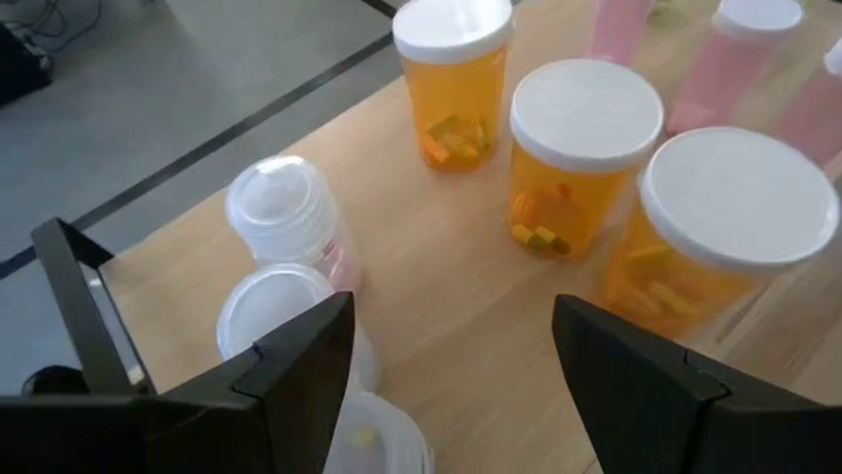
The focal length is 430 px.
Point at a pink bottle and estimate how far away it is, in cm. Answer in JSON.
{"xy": [753, 24], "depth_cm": 15.4}
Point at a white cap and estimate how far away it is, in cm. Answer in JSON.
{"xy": [586, 104], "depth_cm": 13.0}
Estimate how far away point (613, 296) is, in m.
0.159
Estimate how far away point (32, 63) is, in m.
1.896
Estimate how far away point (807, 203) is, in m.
0.105
